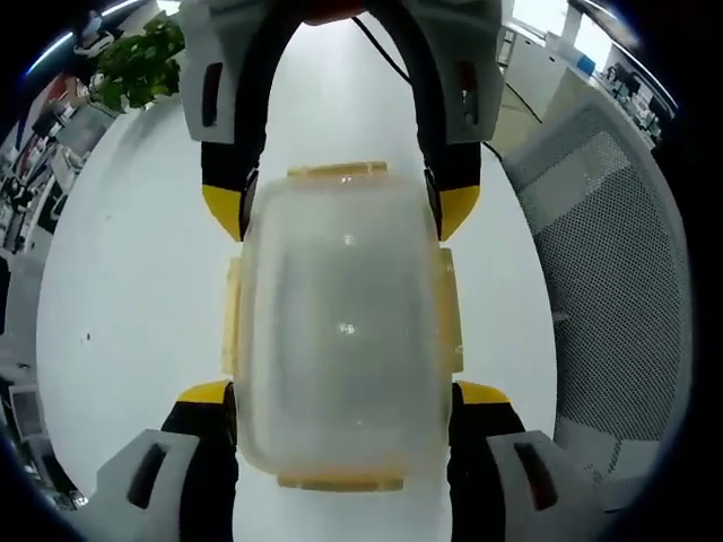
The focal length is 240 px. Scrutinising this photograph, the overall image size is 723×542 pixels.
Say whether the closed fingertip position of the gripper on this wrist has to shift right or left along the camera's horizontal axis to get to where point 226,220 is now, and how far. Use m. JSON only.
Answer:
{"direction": "left", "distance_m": 0.063}

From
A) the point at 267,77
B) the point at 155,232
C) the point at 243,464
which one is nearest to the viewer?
the point at 267,77

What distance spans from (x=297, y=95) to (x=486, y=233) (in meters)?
0.333

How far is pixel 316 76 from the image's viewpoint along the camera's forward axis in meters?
0.312

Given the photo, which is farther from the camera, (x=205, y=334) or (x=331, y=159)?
(x=331, y=159)

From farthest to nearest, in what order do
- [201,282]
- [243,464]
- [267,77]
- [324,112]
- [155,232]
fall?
[324,112], [155,232], [201,282], [243,464], [267,77]

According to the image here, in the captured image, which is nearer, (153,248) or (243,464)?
(243,464)

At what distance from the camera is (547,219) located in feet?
0.670

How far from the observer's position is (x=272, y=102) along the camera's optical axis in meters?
0.288

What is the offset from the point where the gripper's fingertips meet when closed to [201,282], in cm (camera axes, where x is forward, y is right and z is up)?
(7.3, -14.5, 4.1)

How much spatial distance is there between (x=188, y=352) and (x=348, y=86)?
0.413 meters

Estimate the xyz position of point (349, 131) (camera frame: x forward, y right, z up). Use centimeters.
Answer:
(25.1, -0.6, 17.0)

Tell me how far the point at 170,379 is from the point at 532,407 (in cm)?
34.6

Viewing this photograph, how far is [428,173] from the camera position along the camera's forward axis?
0.336 ft

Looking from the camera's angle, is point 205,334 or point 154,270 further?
point 154,270

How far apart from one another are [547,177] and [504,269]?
13.4cm

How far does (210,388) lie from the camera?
0.274 ft

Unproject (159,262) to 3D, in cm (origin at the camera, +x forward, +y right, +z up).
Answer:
(20.8, -22.5, 1.3)

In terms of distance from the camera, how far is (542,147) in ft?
0.580

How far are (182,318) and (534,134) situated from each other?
424mm

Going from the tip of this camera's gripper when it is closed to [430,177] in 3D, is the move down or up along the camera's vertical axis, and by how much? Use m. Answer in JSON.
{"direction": "up", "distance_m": 0.094}

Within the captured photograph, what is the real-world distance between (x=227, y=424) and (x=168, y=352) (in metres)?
0.179

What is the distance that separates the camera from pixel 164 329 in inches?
7.23

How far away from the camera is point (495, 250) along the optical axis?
0.195 metres

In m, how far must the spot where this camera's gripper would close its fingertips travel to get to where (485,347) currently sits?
0.118

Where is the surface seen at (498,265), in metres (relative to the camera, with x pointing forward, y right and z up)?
(0.190, 0.131, 0.007)

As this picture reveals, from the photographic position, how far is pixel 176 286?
0.649ft
